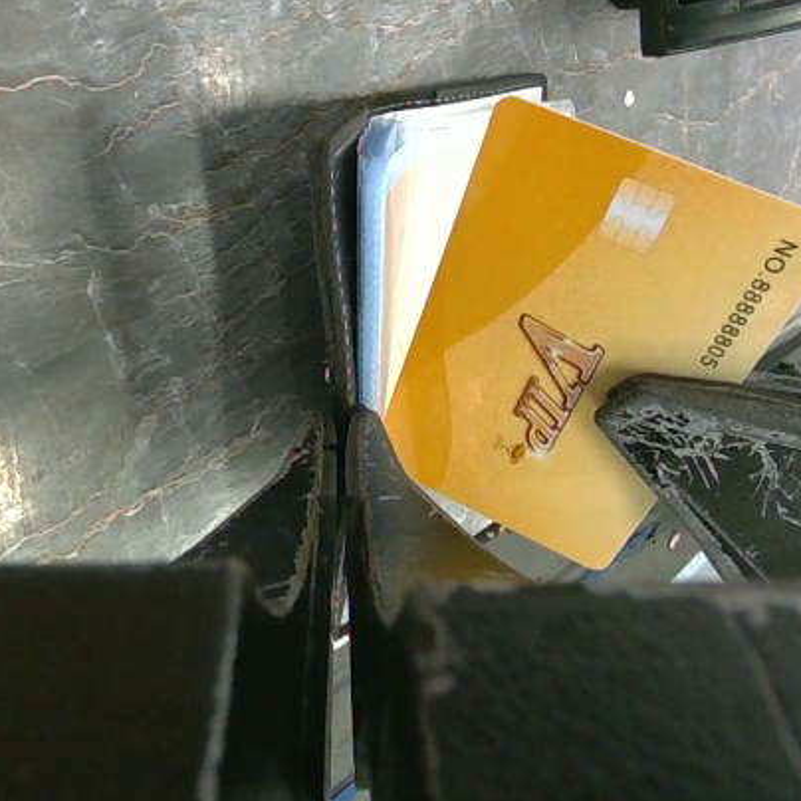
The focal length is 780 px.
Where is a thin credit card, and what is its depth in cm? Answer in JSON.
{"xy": [607, 260], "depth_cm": 14.6}
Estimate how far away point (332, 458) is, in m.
0.120
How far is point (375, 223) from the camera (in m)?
0.146
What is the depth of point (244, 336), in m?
0.186
